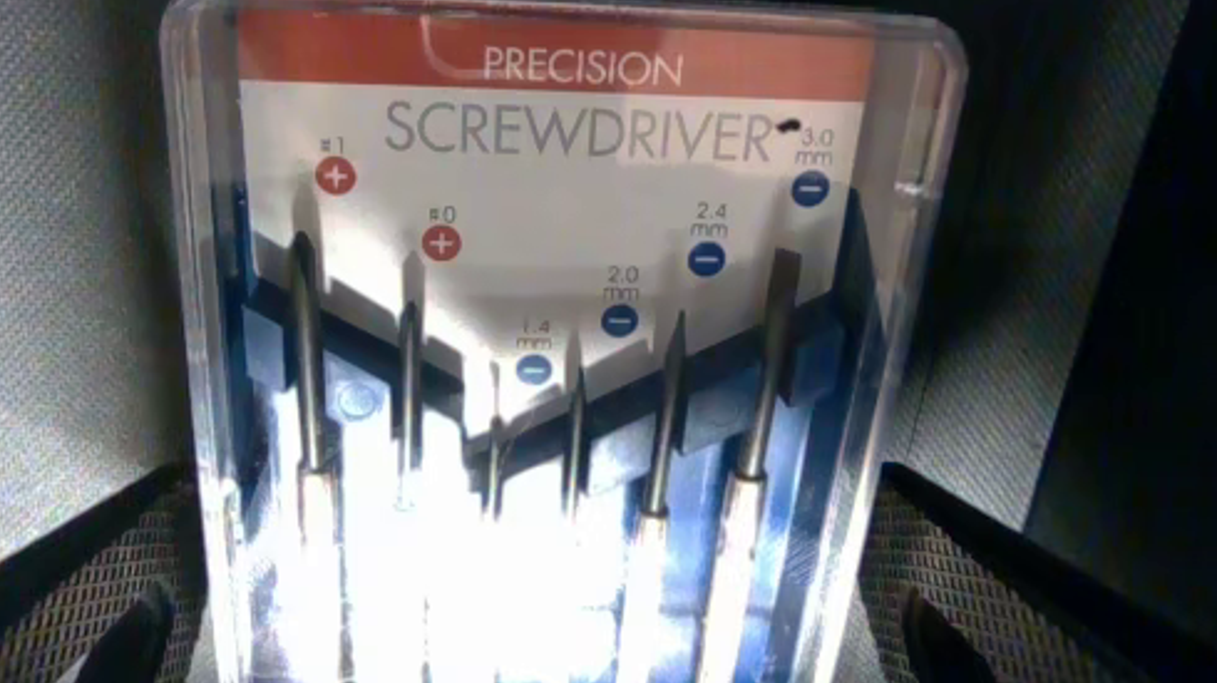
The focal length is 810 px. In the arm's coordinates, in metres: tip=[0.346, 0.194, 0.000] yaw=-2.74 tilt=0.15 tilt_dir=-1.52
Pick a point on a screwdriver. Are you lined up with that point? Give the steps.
Screwdriver: at (748, 483)
Where the gripper would land: (526, 513)
Offset right in the image ~ 0.027 m
Offset up in the image ~ 0.004 m
Image right, in the arm's axes = (cos(yaw), sin(yaw)) = (cos(-2.74), sin(-2.74)) = (-0.920, -0.391)
Image up, in the arm's axes = (-sin(yaw), cos(yaw)) = (0.391, -0.920)
Move = offset right * image right + offset up * image up = 0.027 * (-0.920, -0.391) + 0.004 * (0.391, -0.920) = (-0.023, -0.014) m
Target = tip + move = (0.346, 0.194) + (-0.023, -0.014) = (0.323, 0.180) m
Distance to move = sqrt((-0.023)**2 + (-0.014)**2) = 0.027 m
Lined up (within 0.02 m)? 0.027 >= 0.02, so no
